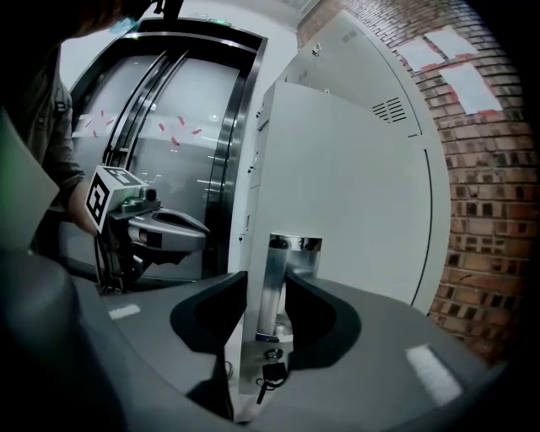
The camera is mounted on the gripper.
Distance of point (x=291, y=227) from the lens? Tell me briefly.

Maybe 3.9 inches.

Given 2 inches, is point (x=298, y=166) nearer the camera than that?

no

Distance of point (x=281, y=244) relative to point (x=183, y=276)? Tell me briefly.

My estimate is 46.1 inches.

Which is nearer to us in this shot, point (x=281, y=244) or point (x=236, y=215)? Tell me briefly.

Point (x=281, y=244) is nearer the lens.

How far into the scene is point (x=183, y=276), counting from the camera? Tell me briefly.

34.2 inches.

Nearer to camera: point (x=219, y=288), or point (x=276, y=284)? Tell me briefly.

Point (x=219, y=288), it seems.

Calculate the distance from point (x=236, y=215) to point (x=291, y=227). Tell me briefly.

30.6 inches

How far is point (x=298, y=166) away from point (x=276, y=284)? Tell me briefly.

3.9 inches or so.

